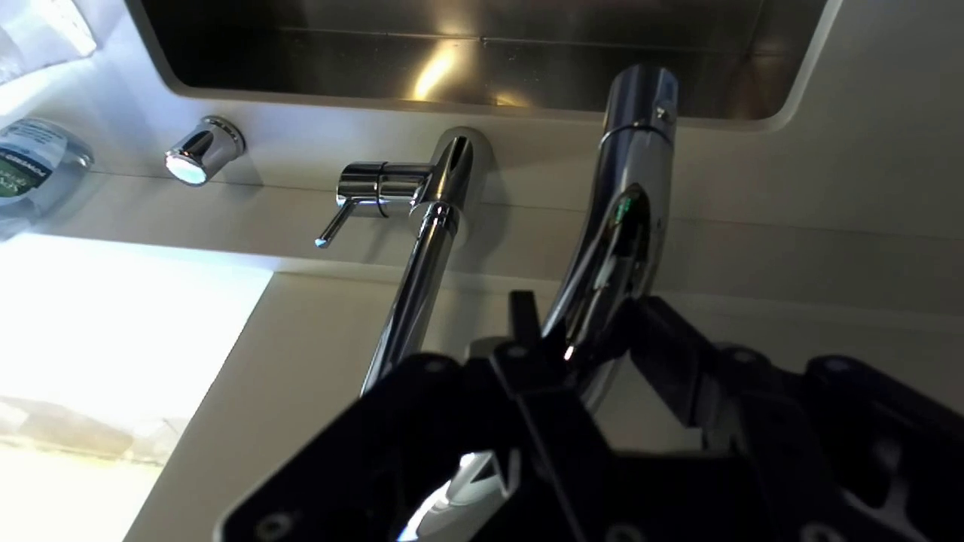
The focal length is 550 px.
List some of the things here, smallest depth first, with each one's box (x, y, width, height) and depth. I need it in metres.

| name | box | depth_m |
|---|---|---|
| chrome faucet | [543, 65, 136, 345] | 0.179 |
| chrome faucet | [316, 127, 176, 267] | 0.451 |
| chrome knob | [315, 162, 117, 86] | 0.472 |
| chrome knob | [165, 116, 81, 71] | 0.522 |
| clear soap bottle | [0, 117, 93, 125] | 0.536 |
| stainless steel sink | [128, 0, 698, 119] | 0.589 |

